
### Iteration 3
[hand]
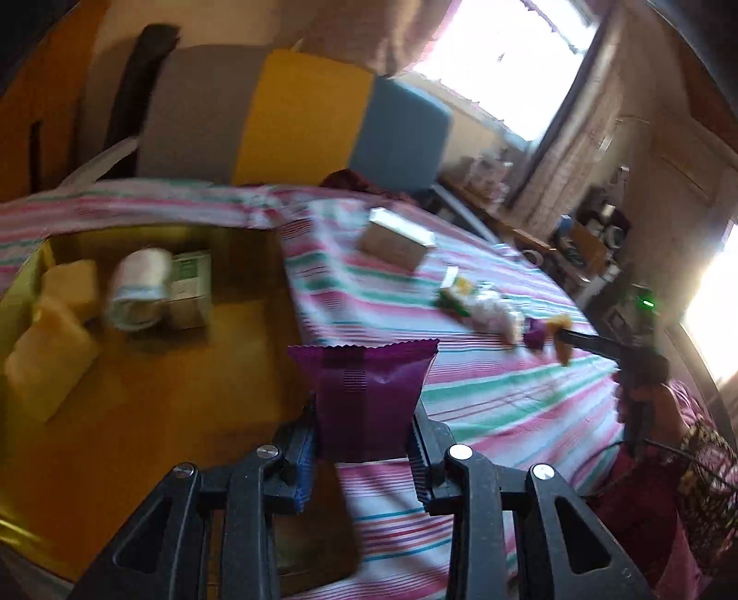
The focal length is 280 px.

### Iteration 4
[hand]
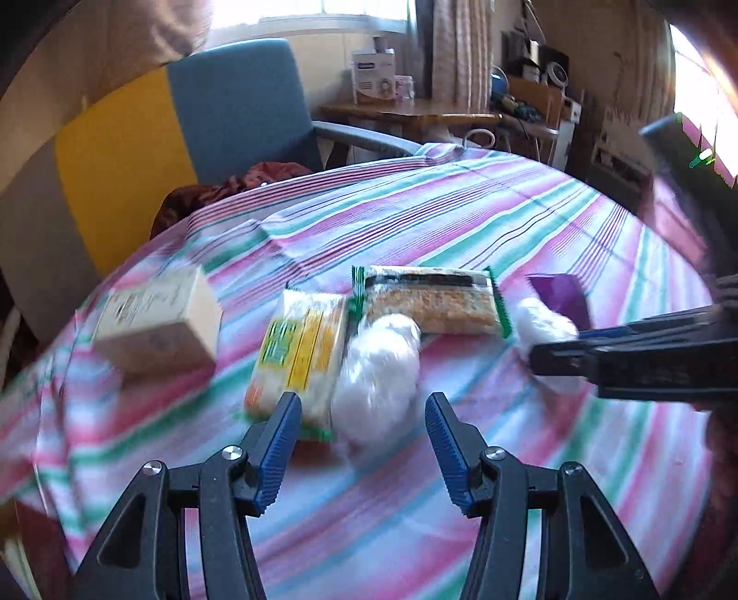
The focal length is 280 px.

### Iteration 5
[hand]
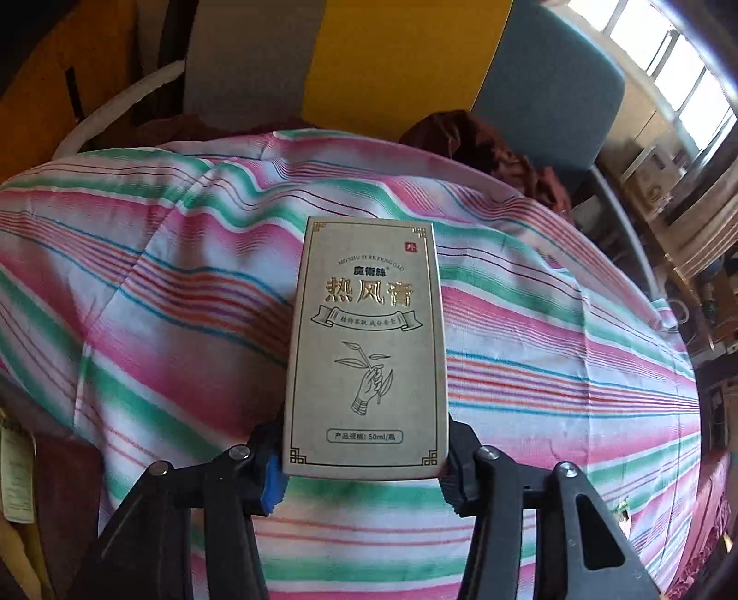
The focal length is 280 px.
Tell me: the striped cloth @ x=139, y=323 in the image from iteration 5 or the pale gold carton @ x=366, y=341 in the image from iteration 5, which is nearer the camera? the pale gold carton
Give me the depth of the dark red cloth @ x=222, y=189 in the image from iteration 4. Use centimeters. 42.4 cm
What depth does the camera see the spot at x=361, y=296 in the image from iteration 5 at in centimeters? 10.1 cm
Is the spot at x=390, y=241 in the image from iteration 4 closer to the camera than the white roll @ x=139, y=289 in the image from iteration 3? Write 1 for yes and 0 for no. 0
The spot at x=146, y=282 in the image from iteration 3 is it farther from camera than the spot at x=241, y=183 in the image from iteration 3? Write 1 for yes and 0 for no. 0
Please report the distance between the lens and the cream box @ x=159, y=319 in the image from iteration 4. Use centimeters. 14.6 cm
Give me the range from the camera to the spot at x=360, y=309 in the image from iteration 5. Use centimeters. 9.8 cm
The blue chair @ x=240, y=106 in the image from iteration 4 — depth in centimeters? 54.7 cm
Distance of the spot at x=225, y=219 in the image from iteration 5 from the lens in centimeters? 14.8 cm
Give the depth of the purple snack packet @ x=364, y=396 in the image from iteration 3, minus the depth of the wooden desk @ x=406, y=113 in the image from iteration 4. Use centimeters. -57.4 cm
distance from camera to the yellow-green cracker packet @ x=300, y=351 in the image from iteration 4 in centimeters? 16.3 cm
